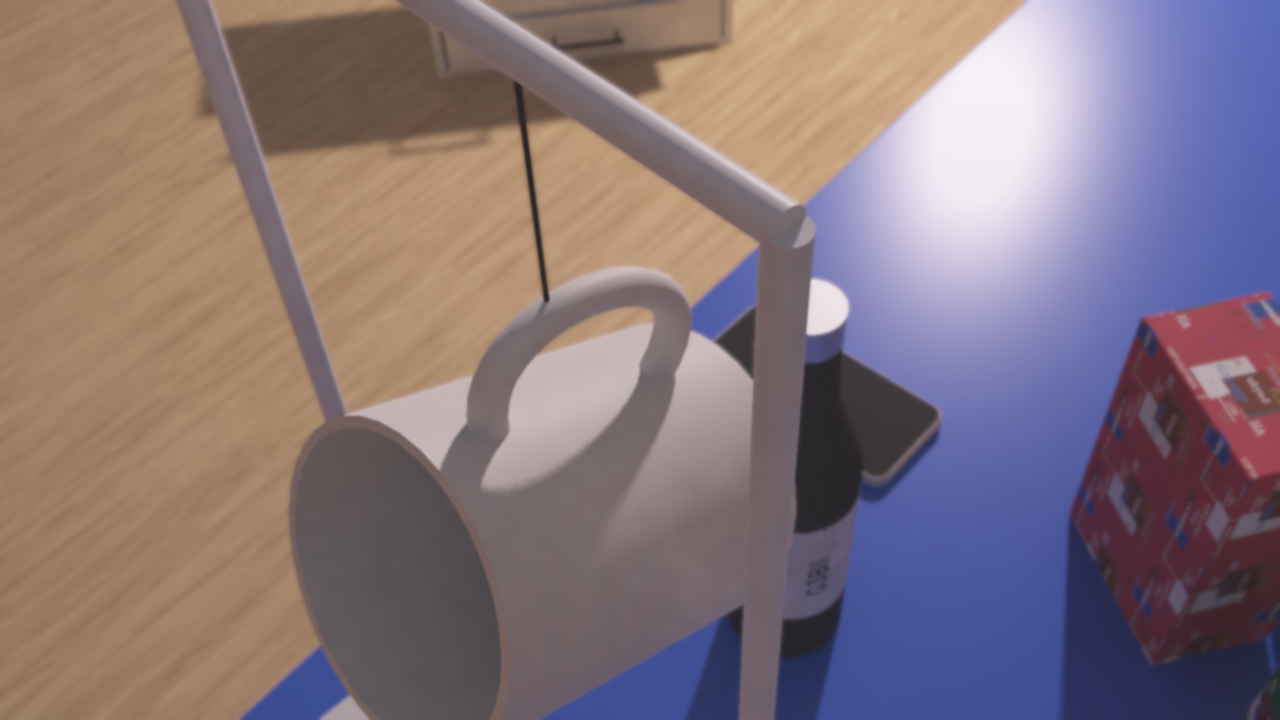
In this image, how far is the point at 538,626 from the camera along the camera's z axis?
296 millimetres

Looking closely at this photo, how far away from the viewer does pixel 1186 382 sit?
575 mm

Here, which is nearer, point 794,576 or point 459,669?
point 459,669

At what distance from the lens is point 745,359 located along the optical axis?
79.3 cm

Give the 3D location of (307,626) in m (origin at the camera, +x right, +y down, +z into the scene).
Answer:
(-0.428, 0.343, 1.687)

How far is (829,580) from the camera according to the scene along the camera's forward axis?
0.624 metres

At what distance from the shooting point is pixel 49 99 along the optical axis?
2441 millimetres

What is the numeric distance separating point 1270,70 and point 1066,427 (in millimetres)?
395

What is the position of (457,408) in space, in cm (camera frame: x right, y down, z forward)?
(-4.4, 1.2, 31.5)

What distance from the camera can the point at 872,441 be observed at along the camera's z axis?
74.9 cm

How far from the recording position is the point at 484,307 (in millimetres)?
2047

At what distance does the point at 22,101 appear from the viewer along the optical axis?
2441mm

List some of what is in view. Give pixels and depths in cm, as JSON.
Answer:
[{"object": "box", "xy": [1191, 480], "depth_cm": 58.6}]

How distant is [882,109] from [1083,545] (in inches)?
67.72

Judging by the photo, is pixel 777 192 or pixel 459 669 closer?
pixel 777 192

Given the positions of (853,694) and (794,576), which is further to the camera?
(853,694)

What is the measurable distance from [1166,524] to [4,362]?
73.06 inches

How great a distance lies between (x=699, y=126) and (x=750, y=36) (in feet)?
0.927
